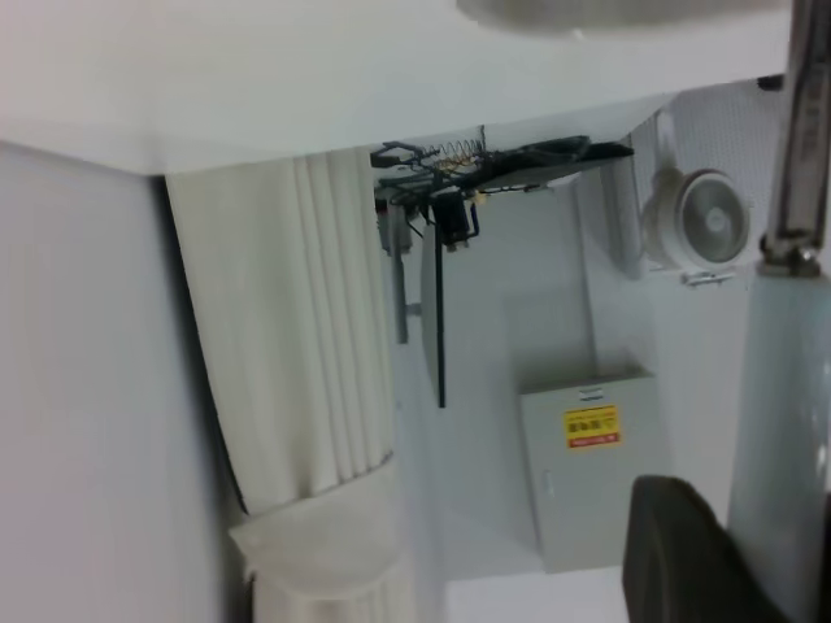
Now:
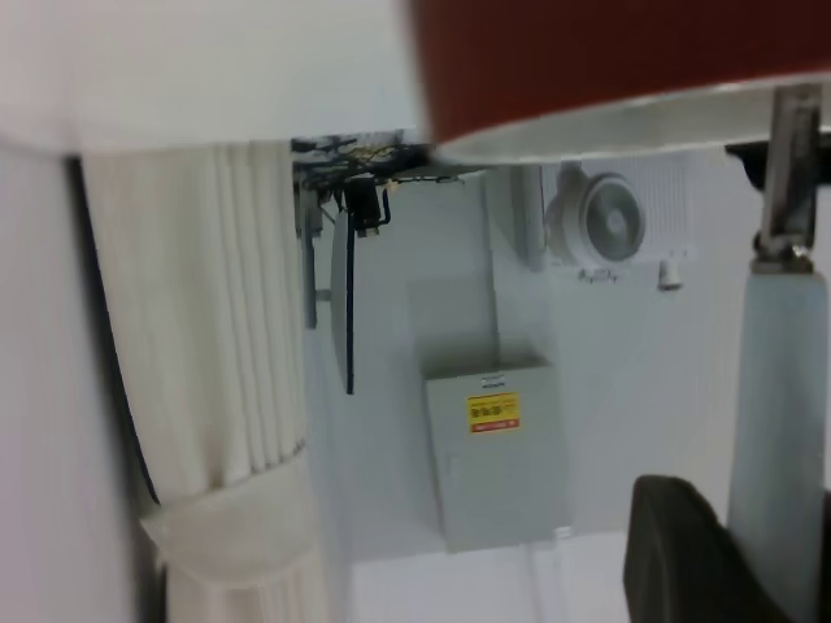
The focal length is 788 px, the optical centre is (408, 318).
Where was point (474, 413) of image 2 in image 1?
[572, 427]
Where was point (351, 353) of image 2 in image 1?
[441, 366]
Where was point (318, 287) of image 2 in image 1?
[408, 302]
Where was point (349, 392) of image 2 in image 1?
[442, 406]
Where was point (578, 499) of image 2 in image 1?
hidden
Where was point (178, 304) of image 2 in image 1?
[262, 314]
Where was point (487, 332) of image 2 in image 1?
[584, 345]
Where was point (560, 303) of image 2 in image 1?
[660, 311]
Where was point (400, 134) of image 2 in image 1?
[482, 140]
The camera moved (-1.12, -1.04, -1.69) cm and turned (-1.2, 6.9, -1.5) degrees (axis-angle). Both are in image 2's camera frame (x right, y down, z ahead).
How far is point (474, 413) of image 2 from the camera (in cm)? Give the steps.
Same point in image 1: (572, 427)
Lens distortion: small
Corrected for the turn = (572, 427) rotated by (1.2, -6.9, 1.5) degrees = (472, 411)
Disparity in x = 472 - 474 = -2 px, too small to triangulate
Depth: about 322.8 cm
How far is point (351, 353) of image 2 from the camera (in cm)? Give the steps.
Same point in image 1: (441, 366)
Lens distortion: small
Corrected for the turn = (441, 366) rotated by (1.2, -6.9, 1.5) degrees = (345, 349)
Disparity in x = 345 - 351 = -6 px, too small to triangulate
Depth: about 174.6 cm
